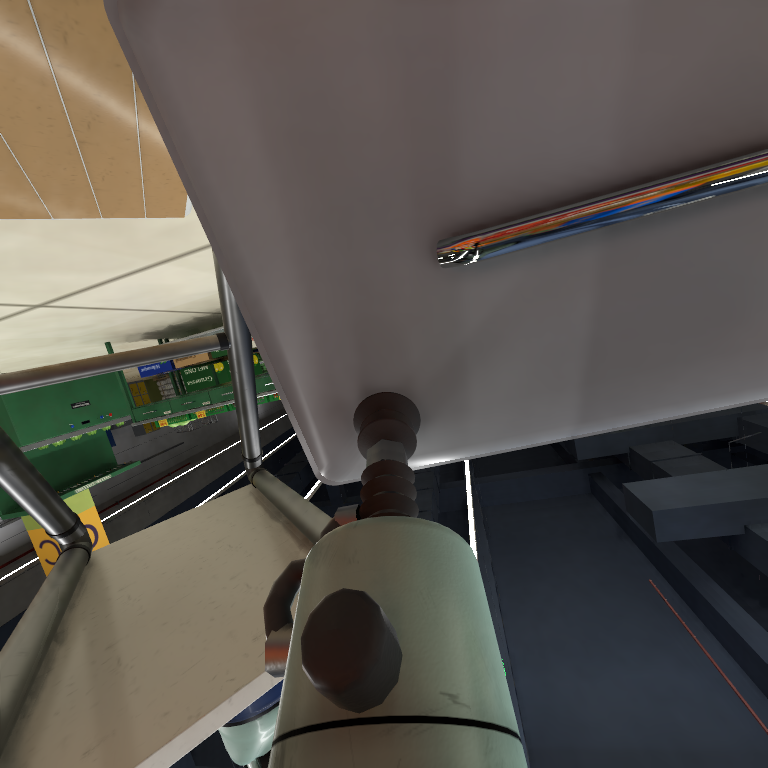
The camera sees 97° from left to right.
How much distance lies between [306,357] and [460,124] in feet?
0.26

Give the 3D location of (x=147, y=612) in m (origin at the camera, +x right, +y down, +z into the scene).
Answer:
(-0.378, 0.365, 0.539)

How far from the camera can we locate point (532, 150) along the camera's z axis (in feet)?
0.29

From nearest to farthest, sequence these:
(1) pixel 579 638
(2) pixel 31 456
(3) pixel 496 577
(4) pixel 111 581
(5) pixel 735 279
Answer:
(5) pixel 735 279 → (4) pixel 111 581 → (2) pixel 31 456 → (1) pixel 579 638 → (3) pixel 496 577

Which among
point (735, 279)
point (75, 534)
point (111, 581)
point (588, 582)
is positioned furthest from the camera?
point (588, 582)

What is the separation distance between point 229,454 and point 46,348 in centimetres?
1379.3

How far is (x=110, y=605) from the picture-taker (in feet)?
1.92

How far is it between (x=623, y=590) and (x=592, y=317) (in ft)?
33.88

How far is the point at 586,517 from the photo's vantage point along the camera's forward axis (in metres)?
10.32

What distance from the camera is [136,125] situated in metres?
0.60

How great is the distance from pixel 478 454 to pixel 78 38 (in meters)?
0.72

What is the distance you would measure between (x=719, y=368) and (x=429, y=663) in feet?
0.44

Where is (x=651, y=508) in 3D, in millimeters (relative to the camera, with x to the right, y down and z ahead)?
(5013, 2333, 6321)

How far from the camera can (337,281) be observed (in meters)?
0.10

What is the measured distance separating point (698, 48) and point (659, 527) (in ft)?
27.75

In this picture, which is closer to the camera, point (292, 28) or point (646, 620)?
point (292, 28)

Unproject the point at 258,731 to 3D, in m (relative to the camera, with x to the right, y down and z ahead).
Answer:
(-0.153, 0.424, 0.412)

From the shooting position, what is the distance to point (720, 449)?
34.659 feet

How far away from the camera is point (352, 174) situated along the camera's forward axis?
9.1 cm

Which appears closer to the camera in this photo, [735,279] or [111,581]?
[735,279]

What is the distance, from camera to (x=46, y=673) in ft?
1.52

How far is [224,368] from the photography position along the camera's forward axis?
5.89m

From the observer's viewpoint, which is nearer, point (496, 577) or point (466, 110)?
point (466, 110)
